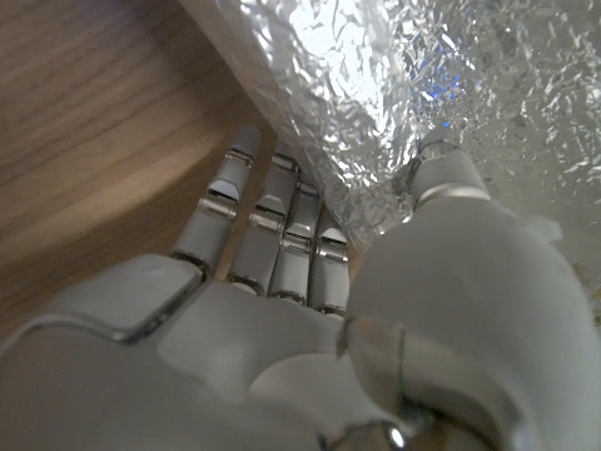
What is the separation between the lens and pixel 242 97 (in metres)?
0.16

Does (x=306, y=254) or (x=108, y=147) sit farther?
(x=108, y=147)

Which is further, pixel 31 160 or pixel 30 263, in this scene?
pixel 30 263

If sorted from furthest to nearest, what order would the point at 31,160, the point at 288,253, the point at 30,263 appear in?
1. the point at 30,263
2. the point at 31,160
3. the point at 288,253

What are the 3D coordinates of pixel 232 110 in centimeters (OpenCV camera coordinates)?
(-3.9, -6.1, 16.4)

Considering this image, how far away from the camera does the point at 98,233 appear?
165 millimetres

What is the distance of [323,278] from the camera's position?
0.11 m

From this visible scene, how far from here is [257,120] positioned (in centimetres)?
17.2

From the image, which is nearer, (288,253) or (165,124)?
(288,253)

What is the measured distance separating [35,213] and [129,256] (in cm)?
4.8

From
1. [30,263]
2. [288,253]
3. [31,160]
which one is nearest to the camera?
[288,253]

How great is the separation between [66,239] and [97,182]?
37mm

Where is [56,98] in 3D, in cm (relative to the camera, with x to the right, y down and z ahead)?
(-10.9, -5.3, 13.1)

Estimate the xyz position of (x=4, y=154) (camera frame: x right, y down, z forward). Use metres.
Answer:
(-0.135, -0.030, 0.132)

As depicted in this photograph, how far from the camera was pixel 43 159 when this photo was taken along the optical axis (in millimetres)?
139

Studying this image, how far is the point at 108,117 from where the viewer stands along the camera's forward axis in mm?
141

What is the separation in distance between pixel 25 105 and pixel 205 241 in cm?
10.5

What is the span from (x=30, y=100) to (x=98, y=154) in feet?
0.10

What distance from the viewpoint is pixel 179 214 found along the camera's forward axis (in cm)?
18.1

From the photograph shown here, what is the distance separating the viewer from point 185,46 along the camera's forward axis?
141 mm

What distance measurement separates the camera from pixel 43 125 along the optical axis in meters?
0.13

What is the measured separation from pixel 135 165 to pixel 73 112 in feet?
0.11

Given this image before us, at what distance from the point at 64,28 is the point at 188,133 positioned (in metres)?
0.06
